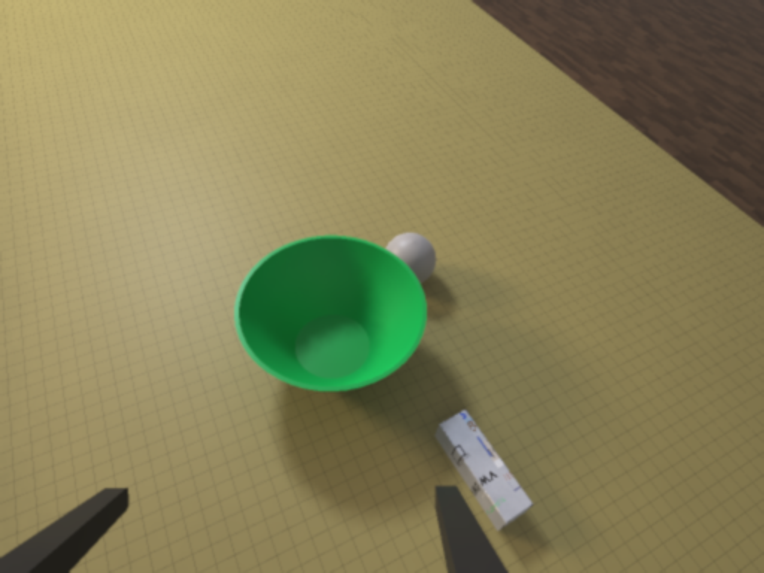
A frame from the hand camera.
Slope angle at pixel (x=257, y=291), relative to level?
62 degrees
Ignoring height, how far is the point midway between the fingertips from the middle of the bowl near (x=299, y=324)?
22 cm
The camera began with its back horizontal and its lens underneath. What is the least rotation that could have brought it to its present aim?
39 degrees
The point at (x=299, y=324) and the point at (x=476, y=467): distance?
21 cm
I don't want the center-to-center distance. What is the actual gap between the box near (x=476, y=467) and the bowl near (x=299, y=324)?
6 cm
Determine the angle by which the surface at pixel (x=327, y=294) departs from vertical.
35 degrees
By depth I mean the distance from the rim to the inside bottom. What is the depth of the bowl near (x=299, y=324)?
7 cm
